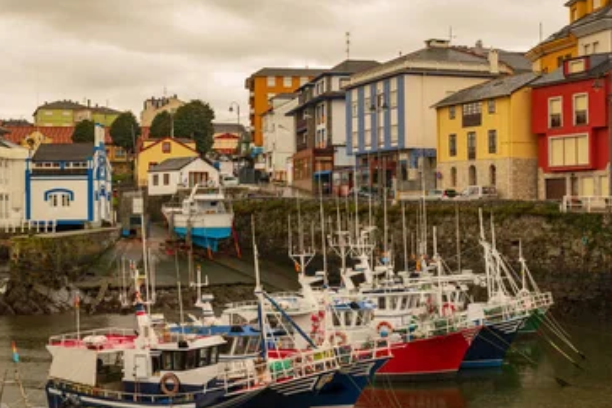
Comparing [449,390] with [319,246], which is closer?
[449,390]

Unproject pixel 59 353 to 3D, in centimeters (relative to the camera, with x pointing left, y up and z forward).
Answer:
(715, -434, 2760)

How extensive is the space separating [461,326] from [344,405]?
7.63 metres

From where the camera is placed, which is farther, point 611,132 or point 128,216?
point 128,216

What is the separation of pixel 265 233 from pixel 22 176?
59.0 ft

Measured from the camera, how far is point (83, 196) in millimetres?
68533

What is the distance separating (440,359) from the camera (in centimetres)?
3457

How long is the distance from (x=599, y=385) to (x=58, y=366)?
1832cm

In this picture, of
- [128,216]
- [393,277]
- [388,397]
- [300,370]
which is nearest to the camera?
[300,370]

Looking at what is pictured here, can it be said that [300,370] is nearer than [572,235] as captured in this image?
Yes

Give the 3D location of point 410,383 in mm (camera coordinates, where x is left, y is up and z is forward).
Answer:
(-3797, -6517, 34160)

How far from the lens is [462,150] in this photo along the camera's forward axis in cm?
6549

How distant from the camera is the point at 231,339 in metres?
28.6

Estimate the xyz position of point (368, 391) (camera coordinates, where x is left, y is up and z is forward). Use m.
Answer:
(-2.15, -6.48, 32.48)

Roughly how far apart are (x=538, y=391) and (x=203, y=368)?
1244 centimetres

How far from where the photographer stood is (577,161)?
5667 centimetres

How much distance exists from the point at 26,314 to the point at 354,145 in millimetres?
35178

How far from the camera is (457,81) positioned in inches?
2860

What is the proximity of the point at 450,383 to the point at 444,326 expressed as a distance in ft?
6.94

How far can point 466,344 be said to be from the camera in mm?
34605

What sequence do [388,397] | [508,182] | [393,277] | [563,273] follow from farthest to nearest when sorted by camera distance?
1. [508,182]
2. [563,273]
3. [393,277]
4. [388,397]

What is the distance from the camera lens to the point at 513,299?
38133mm

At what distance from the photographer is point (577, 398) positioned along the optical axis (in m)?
31.0
